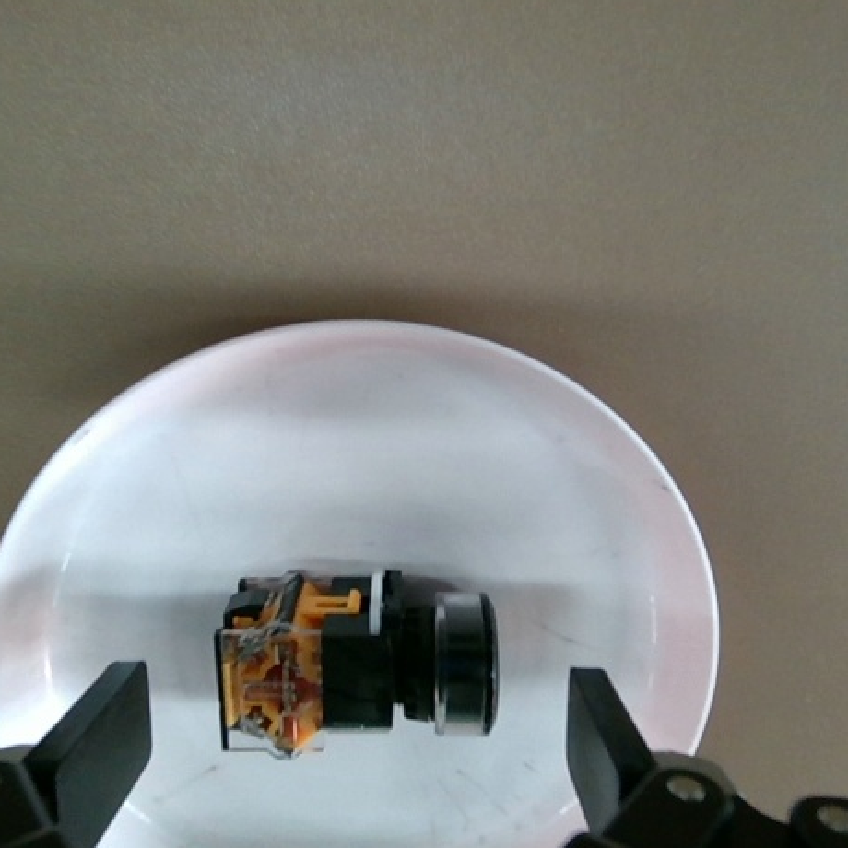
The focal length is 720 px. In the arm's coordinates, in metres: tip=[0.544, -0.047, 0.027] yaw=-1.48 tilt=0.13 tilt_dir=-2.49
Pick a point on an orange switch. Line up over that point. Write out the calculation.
Orange switch: pixel (353, 659)
Going straight down, the gripper lands at: (364, 675)
Offset right in the picture: about -0.003 m
Offset up in the picture: about 0.004 m
Picture right, in the arm's axes = (cos(yaw), sin(yaw)) = (cos(-1.48), sin(-1.48)) = (0.091, -0.996)
Picture up, in the arm's axes = (-sin(yaw), cos(yaw)) = (0.996, 0.091)
Move = offset right * picture right + offset up * picture up = -0.003 * (0.091, -0.996) + 0.004 * (0.996, 0.091) = (0.004, 0.003) m
New position = tip + move = (0.544, -0.047) + (0.004, 0.003) = (0.548, -0.044) m
Distance to move = sqrt(0.004^2 + 0.003^2) = 0.005 m
Lined up already (within 0.02 m)? 0.005 < 0.02, so yes
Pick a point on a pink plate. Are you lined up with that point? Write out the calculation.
Pink plate: pixel (187, 458)
Going straight down, the gripper lands at: (364, 675)
Offset right in the picture: about -0.043 m
Offset up in the picture: about 0.048 m
Picture right, in the arm's axes = (cos(yaw), sin(yaw)) = (cos(-1.48), sin(-1.48)) = (0.091, -0.996)
Picture up, in the arm's axes = (-sin(yaw), cos(yaw)) = (0.996, 0.091)
Move = offset right * picture right + offset up * picture up = -0.043 * (0.091, -0.996) + 0.048 * (0.996, 0.091) = (0.044, 0.047) m
New position = tip + move = (0.544, -0.047) + (0.044, 0.047) = (0.588, 0.000) m
Distance to move = sqrt(0.044^2 + 0.047^2) = 0.064 m
Lined up (within 0.02 m)? 0.064 >= 0.02, so no
